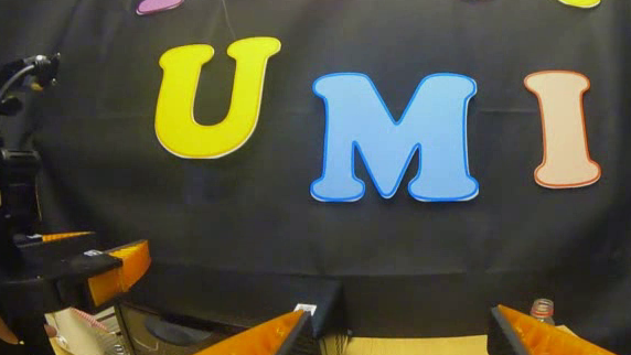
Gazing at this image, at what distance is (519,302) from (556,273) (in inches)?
4.23

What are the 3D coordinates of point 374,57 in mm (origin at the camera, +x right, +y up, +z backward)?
(116, 287, -699)

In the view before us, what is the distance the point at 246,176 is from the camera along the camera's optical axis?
0.730m

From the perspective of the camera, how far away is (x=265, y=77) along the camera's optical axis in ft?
2.440

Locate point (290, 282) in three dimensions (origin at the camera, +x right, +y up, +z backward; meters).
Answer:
(-0.050, -0.208, -0.596)

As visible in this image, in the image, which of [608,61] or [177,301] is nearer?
[177,301]

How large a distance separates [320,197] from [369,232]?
12.1cm

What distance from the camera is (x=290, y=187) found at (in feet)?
2.322

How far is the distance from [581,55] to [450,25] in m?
0.333

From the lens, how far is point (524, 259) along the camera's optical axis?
0.603 meters

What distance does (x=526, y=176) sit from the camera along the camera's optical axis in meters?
0.615

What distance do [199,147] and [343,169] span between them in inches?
12.96

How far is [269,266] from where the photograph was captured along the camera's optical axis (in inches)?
27.75

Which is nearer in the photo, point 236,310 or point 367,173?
point 236,310

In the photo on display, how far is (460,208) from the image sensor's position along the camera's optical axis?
0.639m

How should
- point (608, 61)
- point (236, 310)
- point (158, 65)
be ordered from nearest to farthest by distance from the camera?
point (236, 310)
point (608, 61)
point (158, 65)

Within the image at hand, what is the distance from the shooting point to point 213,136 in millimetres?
752
